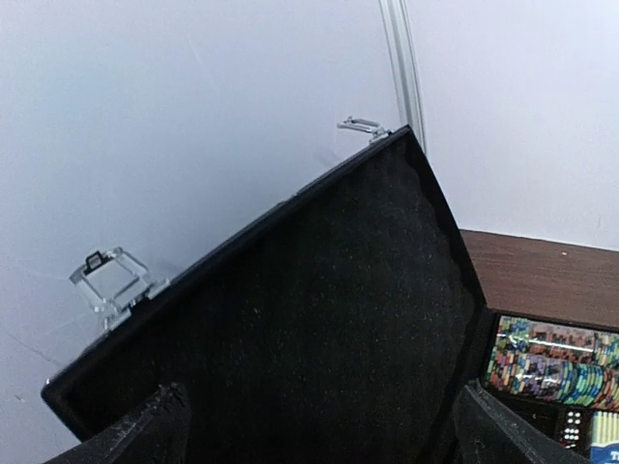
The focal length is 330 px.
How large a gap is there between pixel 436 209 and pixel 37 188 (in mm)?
287

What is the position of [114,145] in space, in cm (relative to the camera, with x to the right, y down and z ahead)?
(-12.2, -5.7, 16.3)

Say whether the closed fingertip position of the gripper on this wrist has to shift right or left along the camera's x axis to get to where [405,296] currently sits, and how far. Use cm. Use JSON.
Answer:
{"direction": "right", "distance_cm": 5.7}

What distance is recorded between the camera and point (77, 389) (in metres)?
0.075

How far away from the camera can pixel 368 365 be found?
17.5 centimetres

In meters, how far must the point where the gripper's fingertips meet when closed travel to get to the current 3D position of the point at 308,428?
0.059

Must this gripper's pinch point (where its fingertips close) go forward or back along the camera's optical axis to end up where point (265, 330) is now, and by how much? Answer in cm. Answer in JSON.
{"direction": "forward", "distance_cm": 4.0}

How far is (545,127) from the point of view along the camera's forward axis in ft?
1.234

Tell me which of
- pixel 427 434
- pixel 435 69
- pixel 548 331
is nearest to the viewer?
pixel 427 434

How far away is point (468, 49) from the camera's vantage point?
0.388 meters

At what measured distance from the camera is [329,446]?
14.4cm

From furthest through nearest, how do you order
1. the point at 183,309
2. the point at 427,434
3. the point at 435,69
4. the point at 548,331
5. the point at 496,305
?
1. the point at 435,69
2. the point at 496,305
3. the point at 548,331
4. the point at 427,434
5. the point at 183,309

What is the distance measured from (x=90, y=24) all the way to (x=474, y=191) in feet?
1.770

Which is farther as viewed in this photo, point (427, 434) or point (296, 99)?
point (296, 99)

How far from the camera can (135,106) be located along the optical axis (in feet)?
0.552

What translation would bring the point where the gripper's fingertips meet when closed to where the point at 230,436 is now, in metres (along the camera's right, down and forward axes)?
(-0.036, 0.026, 0.018)

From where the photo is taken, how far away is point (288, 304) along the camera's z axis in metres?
0.144

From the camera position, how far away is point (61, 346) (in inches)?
5.73

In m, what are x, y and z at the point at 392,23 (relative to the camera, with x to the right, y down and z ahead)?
(0.111, -0.332, 0.411)

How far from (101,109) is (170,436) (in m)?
0.174

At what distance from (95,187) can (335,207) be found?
0.460ft

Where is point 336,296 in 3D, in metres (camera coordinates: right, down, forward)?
(0.009, 0.028, 0.165)

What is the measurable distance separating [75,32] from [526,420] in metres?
0.427

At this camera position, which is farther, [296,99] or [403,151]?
[296,99]

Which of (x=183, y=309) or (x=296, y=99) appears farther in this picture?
(x=296, y=99)

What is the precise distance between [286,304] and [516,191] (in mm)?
462

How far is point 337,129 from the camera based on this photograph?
345 mm
